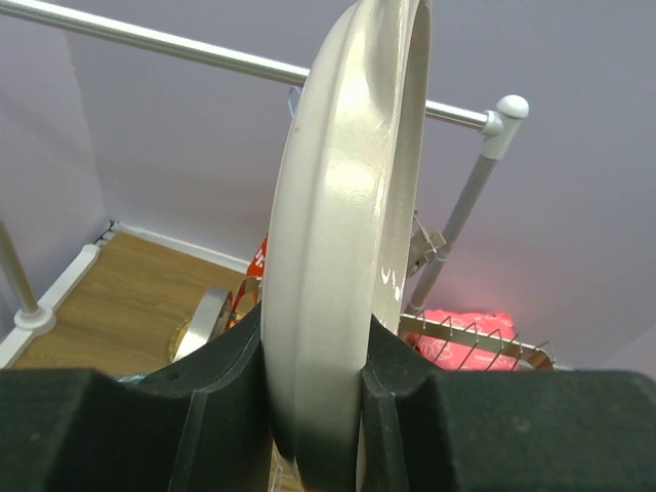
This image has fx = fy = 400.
Can you tell me which is farther away, the spot at x=310, y=306 or the spot at x=432, y=136? the spot at x=432, y=136
Can you tell me which is farther away, the spot at x=490, y=310 or the spot at x=499, y=112? the spot at x=490, y=310
Can you tell me which is farther away, the spot at x=77, y=321 or the spot at x=467, y=120? the spot at x=77, y=321
What's the depth of the spot at x=136, y=324 in this frame, in centimetres? 76.4 centimeters
Quick check: how far is the spot at x=432, y=136 from the spot at x=77, y=321, in centimetres? 71.6 centimeters
